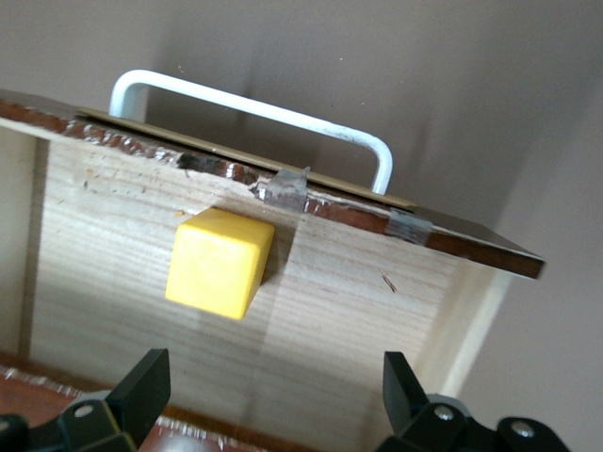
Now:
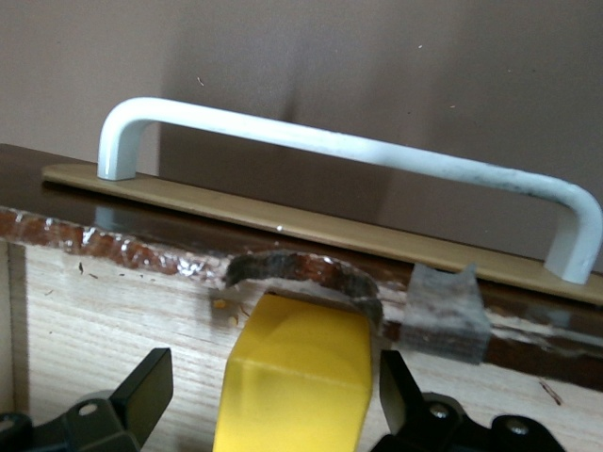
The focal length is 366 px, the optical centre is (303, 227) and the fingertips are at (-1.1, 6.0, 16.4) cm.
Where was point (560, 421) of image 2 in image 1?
[395, 303]
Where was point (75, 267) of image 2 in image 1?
[81, 184]
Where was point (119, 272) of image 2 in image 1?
[112, 188]
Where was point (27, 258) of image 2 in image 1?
[47, 176]
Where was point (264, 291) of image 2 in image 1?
[209, 206]
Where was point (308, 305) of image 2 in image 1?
[237, 215]
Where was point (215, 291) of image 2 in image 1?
[177, 205]
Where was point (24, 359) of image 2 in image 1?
[36, 252]
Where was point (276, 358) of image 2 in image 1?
[208, 227]
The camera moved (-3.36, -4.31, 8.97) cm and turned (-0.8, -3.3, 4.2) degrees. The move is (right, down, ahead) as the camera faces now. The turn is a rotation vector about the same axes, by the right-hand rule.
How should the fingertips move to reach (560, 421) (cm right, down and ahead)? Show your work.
Same point in image 1: (395, 303)
Lens distortion: small
Corrected for the turn = (395, 303) rotated by (0.8, 3.3, -4.2) degrees = (423, 291)
Disparity in x = 423 - 560 = -137 px
Pixels from centre = 423 - 303 = 120 px
Depth = (focal length * move right - pixels from centre * move ahead) / disparity = (366 * (-3.36) - 120 * 8.97) / (-137) = (-1229.76 - 1076.4) / (-137) = -2306.16 / (-137) = 16.8 cm
Right of the camera: about 11.9 cm
Down from the camera: about 9.0 cm
From the fingertips = (right, down, depth) - fingertips = (11.9, 9.0, 16.8) - (-1.1, 6.0, 16.4) = (13.0, 3.0, 0.4) cm
Between the fingers? no
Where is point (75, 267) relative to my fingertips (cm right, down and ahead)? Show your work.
Same point in image 1: (81, 184)
Lens distortion: small
Corrected for the turn = (81, 184) rotated by (0.8, 3.3, -4.2) degrees = (106, 195)
Disparity in y = 195 - 267 = -72 px
Pixels from centre = 195 - 227 = -32 px
Depth = (focal length * move down - pixels from centre * move ahead) / disparity = (366 * (-4.31) - (-32) * 8.97) / (-72) = (-1577.46 - (-287.04)) / (-72) = -1290.42 / (-72) = 17.9 cm
Right of the camera: about -11.3 cm
Down from the camera: about 2.0 cm
From the fingertips = (right, down, depth) - fingertips = (-11.3, 2.0, 17.9) - (-1.1, 6.0, 16.4) = (-10.2, -4.0, 1.5) cm
Between the fingers? no
